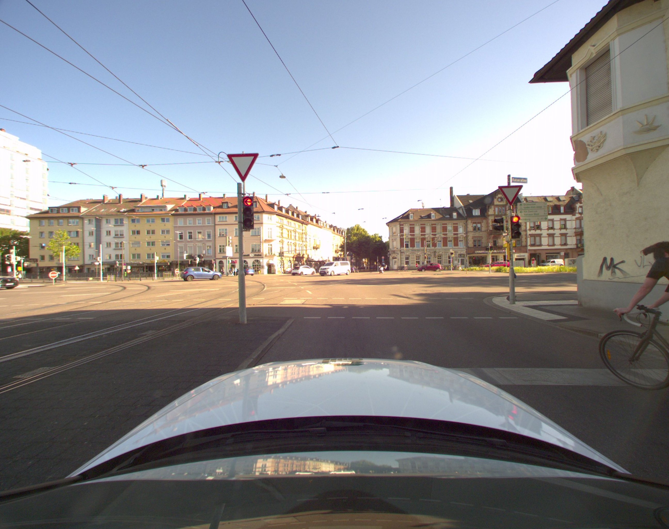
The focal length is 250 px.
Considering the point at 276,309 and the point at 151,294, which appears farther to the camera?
the point at 151,294

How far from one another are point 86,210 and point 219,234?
3359 cm

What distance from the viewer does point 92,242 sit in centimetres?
5866

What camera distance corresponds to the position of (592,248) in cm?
730

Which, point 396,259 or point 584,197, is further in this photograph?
point 396,259

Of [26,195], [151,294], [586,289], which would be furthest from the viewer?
[26,195]

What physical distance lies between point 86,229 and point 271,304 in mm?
75937

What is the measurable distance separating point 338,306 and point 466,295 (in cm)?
635

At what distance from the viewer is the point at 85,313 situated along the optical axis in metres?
8.08

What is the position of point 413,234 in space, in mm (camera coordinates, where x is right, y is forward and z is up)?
(17127, 57472, 6525)

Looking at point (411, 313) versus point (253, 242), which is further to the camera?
point (253, 242)

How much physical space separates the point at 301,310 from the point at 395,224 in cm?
5328

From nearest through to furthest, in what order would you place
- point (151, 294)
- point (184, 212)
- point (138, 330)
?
1. point (138, 330)
2. point (151, 294)
3. point (184, 212)

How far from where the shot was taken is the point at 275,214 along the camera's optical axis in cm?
5964

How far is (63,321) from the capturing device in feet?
22.7

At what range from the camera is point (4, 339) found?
5111 mm

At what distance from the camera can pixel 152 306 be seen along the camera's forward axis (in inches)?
368

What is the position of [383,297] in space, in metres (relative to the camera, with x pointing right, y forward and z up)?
(1.98, 11.16, -1.50)

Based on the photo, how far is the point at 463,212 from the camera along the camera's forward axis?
5839 centimetres

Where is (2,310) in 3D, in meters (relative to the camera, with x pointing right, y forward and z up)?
(-12.91, 9.60, -1.79)

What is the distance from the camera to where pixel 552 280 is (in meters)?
18.6

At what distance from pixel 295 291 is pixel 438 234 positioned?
166ft

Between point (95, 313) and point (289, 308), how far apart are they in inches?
250
